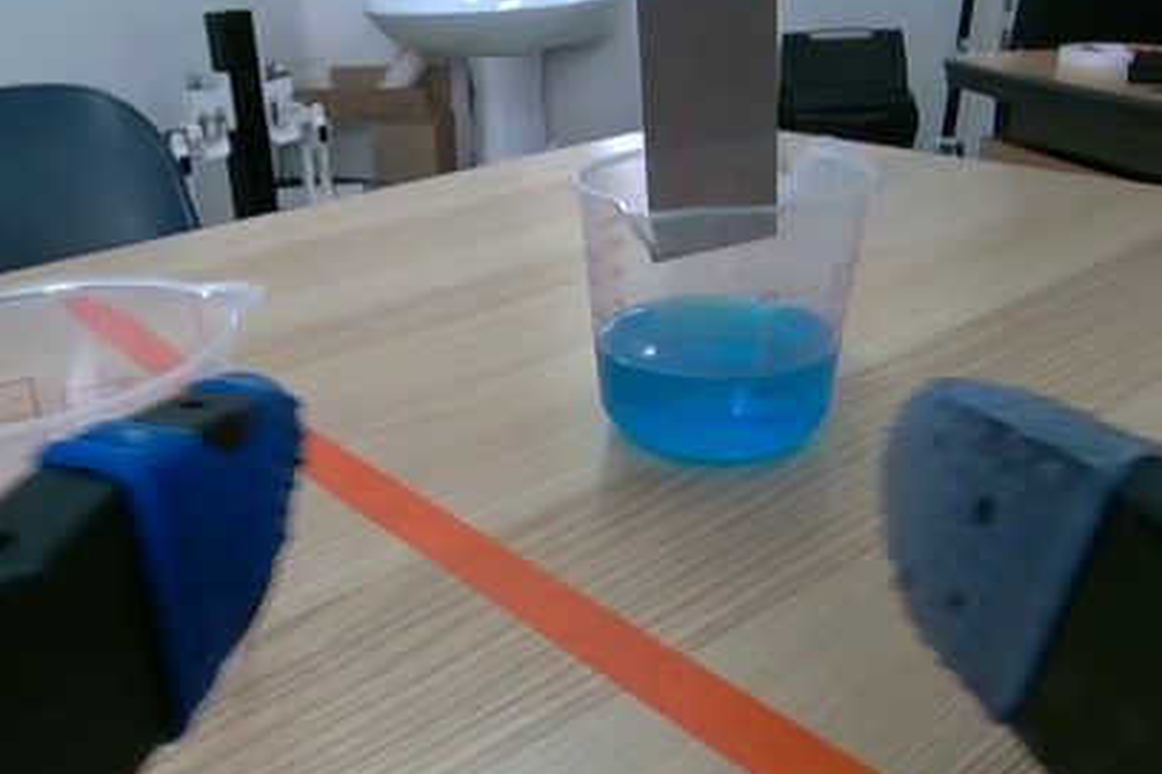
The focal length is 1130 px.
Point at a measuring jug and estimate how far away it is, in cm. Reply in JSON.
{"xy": [715, 301], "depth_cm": 33.3}
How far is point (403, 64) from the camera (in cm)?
254.9
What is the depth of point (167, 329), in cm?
26.7
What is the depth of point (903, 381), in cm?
41.8
